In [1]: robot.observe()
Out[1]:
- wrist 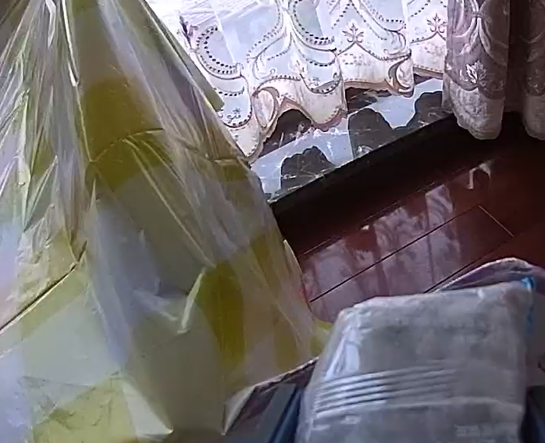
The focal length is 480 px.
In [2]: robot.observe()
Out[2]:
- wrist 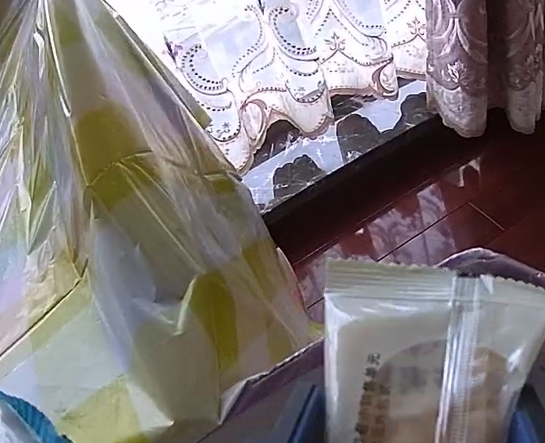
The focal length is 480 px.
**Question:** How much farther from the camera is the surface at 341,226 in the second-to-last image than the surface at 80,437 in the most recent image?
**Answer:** 35.5 inches.

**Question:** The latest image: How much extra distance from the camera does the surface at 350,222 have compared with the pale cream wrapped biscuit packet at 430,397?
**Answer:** 40.5 inches.

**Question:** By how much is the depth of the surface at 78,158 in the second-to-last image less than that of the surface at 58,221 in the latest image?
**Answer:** 2.6 inches.

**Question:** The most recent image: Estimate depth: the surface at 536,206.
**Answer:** 38.8 inches.

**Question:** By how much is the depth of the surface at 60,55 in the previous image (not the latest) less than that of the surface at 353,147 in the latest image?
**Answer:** 33.8 inches.

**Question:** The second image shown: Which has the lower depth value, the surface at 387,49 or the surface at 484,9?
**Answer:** The surface at 484,9.

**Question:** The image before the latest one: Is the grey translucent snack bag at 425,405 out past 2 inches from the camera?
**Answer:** Yes.

